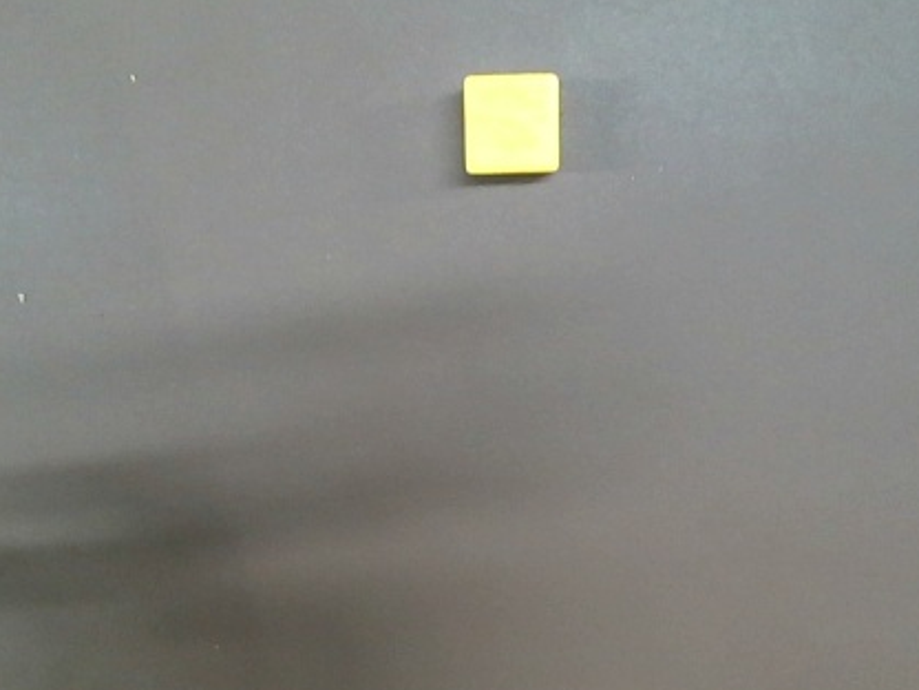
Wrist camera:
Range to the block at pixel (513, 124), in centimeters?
45.2 cm

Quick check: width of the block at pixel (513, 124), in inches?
2.1 in

